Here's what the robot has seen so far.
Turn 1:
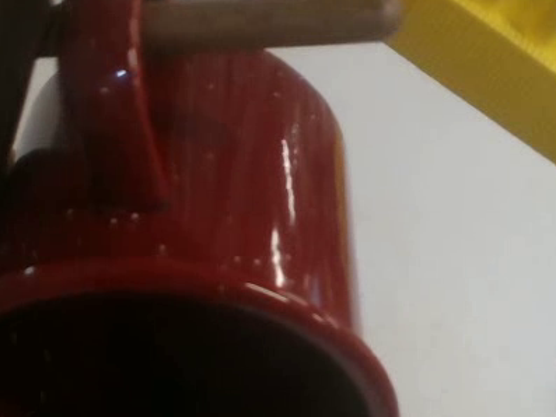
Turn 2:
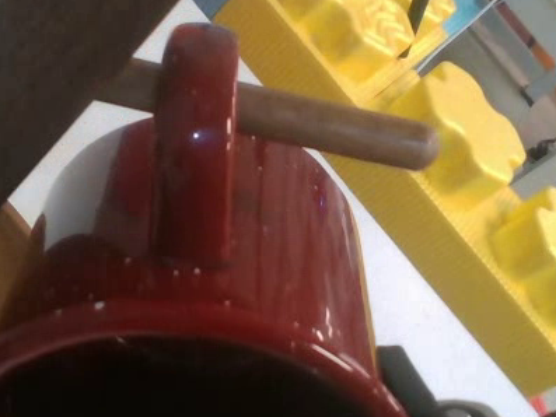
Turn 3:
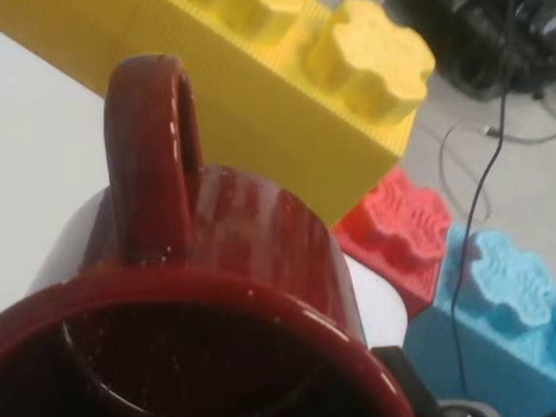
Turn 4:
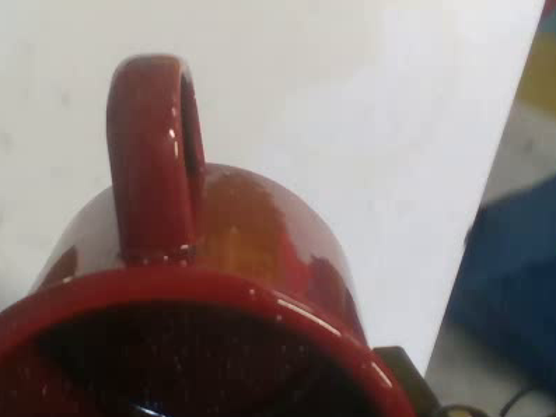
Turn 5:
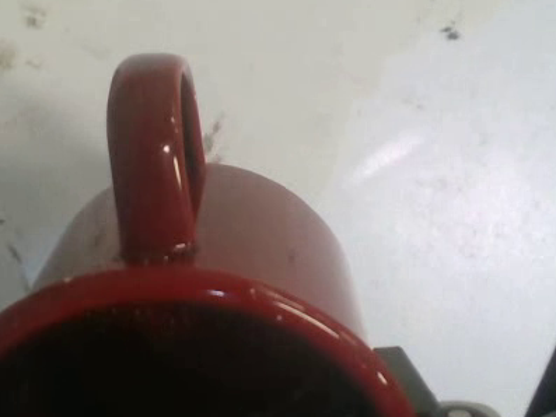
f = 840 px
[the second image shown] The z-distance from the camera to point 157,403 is 19 cm.
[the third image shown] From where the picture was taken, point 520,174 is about 185 cm away.
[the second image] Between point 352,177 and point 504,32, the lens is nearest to point 352,177.
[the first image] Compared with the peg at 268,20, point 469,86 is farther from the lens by 59 cm.
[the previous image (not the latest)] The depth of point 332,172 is 46 cm.
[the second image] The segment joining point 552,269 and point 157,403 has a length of 62 cm.
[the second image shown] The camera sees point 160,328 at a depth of 12 cm.
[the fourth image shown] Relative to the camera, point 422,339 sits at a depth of 45 cm.
